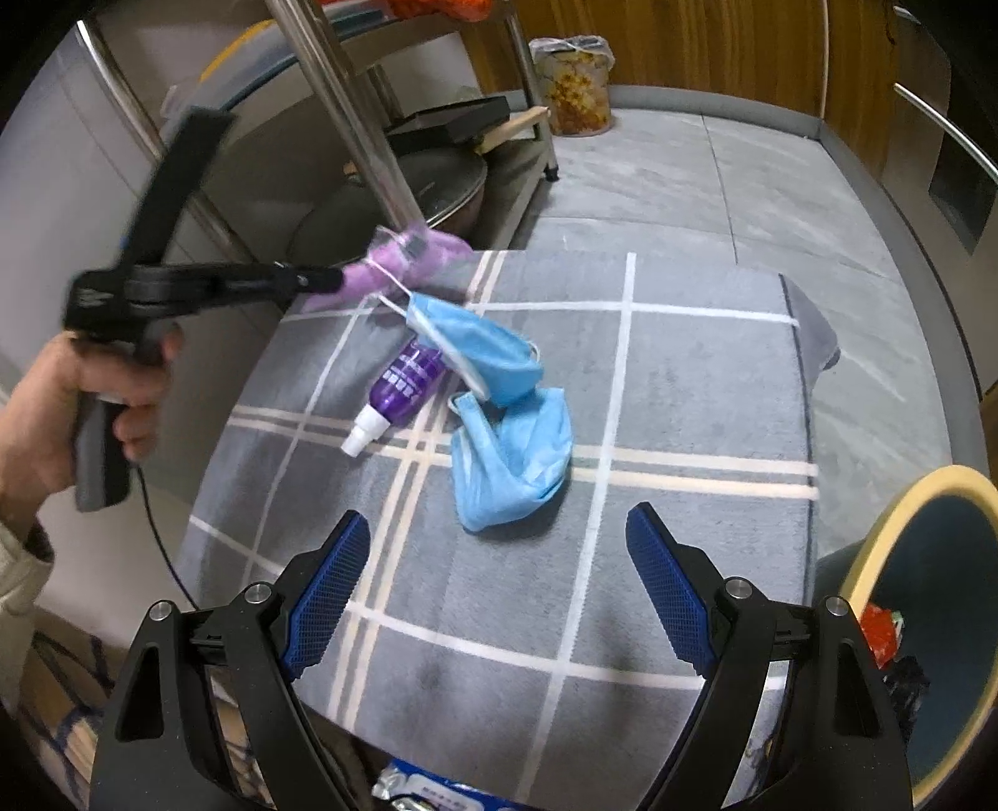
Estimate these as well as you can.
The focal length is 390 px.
[INFO] measured depth of the grey checked mat @ (686, 387): 23 centimeters
[INFO] distant one of the purple spray bottle @ (406, 382), the blue face mask @ (473, 343): the purple spray bottle
[INFO] the blue face mask @ (473, 343) length: 9 centimeters
